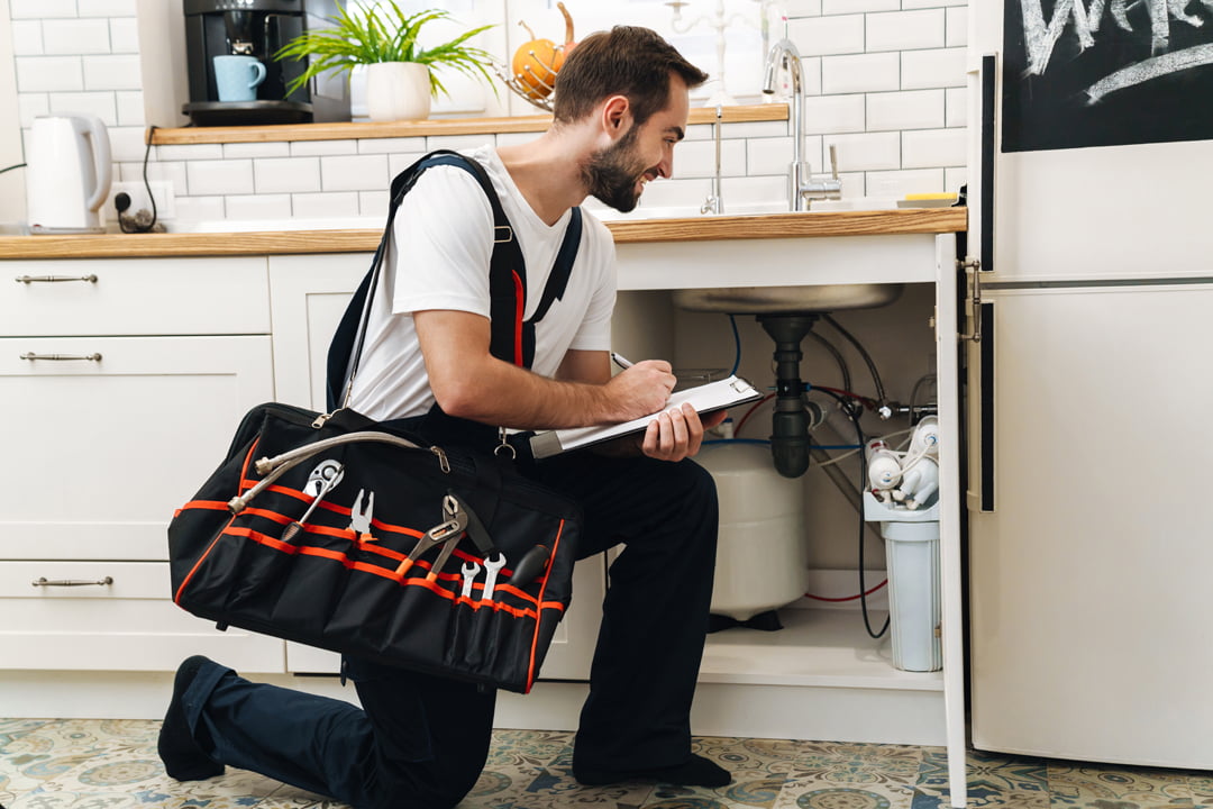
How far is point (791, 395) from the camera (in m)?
2.08
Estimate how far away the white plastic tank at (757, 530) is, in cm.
205.9
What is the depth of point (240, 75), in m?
2.54
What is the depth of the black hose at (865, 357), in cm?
234.8
